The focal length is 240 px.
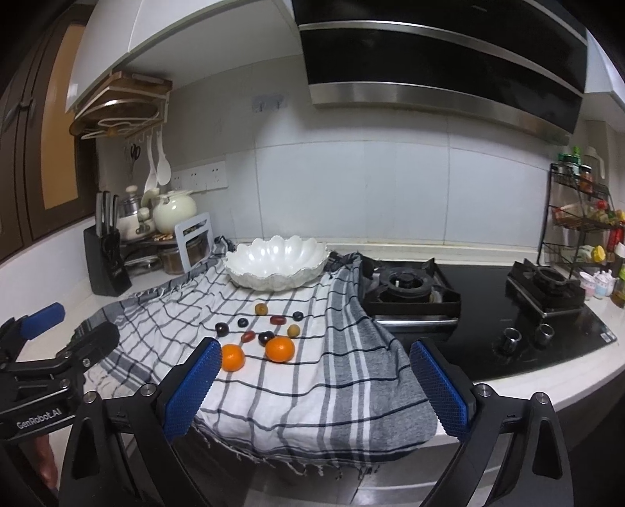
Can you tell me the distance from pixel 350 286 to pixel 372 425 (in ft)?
0.977

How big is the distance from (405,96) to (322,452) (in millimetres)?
727

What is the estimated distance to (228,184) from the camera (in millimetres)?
728

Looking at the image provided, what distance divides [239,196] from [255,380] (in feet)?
1.976

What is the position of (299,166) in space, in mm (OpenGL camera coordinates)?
(-50, 303, -674)

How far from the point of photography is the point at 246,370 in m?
0.343

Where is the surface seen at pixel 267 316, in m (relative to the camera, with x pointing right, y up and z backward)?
(-0.100, -0.099, -0.482)

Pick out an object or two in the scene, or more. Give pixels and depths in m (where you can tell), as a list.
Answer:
- oranges (233, 357): 0.336 m
- spice rack (582, 218)

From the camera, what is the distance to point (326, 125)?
1.995ft

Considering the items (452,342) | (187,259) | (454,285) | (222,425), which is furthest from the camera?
(187,259)

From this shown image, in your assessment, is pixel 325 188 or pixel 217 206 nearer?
pixel 325 188

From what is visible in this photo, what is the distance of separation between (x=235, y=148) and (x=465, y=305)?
2.566 feet

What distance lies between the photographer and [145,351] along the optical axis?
0.363 m

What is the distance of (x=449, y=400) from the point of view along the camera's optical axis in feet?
0.238

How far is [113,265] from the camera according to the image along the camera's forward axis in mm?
553

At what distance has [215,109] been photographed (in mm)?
618

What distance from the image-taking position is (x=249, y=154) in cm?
67.7

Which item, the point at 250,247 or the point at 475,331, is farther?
the point at 250,247
